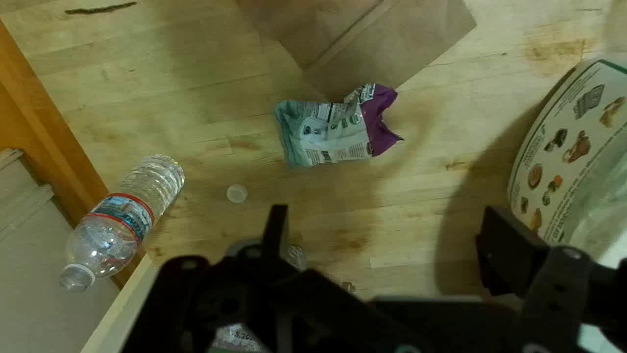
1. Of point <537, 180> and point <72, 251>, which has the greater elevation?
Point <72, 251>.
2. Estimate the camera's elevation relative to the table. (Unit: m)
About 0.401 meters.
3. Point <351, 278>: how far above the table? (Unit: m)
About 0.000 meters.
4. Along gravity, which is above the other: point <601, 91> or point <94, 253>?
Point <94, 253>.
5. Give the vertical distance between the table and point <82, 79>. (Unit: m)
About 0.000 meters.
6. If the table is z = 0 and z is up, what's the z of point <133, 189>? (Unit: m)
About 0.085 meters.
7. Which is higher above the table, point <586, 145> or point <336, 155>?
Point <586, 145>.
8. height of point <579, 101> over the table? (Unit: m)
About 0.056 meters.
